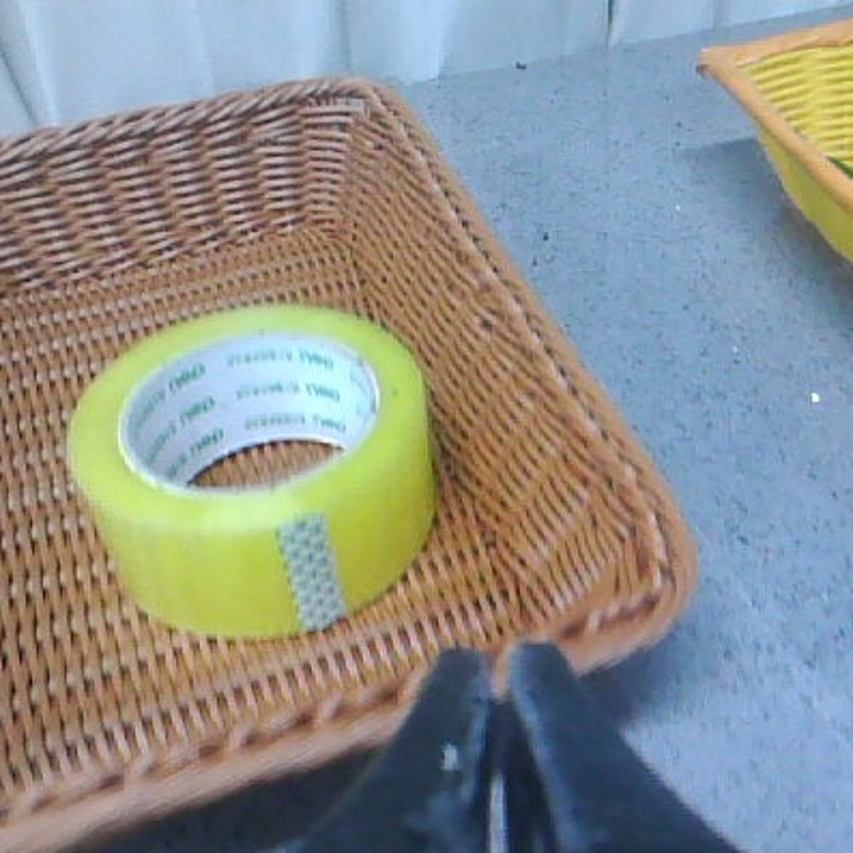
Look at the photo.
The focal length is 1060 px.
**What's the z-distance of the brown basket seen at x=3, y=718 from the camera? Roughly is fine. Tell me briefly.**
0.31 m.

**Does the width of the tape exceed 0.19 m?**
nope

